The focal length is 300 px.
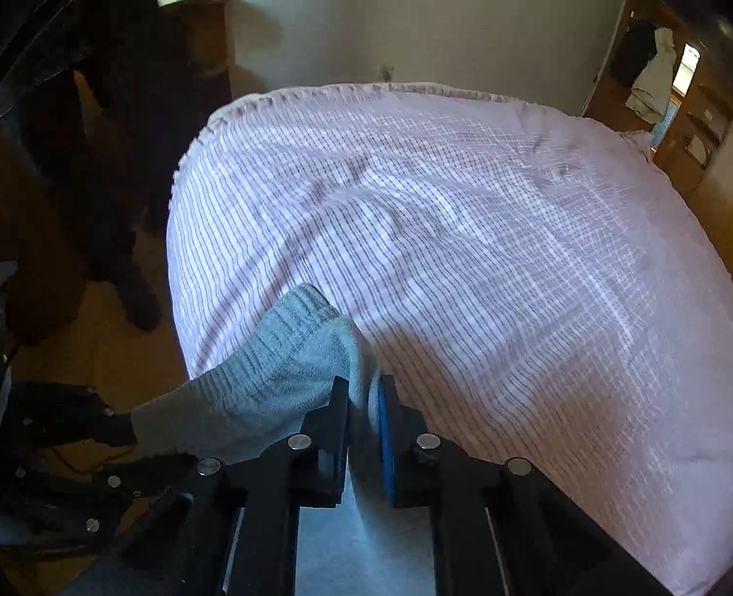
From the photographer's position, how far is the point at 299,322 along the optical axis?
0.142 meters

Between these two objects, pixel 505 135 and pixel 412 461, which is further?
pixel 505 135

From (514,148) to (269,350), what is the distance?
0.444 meters

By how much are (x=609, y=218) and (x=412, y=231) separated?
0.336 metres

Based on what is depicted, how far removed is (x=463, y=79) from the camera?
1.363 m

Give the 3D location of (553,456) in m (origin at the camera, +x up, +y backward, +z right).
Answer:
(-0.110, -0.158, 0.132)

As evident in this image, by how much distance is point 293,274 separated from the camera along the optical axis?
0.229 m

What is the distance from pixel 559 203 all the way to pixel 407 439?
14.48 inches

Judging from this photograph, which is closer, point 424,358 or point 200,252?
point 424,358

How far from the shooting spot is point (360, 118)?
0.352 metres

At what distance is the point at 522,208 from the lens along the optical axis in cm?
29.3

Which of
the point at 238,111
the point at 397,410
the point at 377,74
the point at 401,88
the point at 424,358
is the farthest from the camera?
the point at 377,74

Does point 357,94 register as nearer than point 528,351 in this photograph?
No

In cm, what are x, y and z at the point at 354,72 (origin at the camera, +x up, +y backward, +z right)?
(110.9, -115.9, -5.7)

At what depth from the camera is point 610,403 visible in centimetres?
18.4

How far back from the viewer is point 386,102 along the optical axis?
1.310 feet

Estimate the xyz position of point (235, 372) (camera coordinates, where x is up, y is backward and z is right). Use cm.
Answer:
(-3.6, -13.3, -6.4)

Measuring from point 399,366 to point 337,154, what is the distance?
0.239 metres

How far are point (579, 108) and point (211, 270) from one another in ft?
10.452

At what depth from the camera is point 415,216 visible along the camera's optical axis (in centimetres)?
26.5

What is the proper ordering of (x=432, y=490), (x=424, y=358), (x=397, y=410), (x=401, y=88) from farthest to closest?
(x=401, y=88)
(x=424, y=358)
(x=397, y=410)
(x=432, y=490)

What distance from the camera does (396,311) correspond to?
0.685ft

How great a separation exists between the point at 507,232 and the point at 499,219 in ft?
0.055
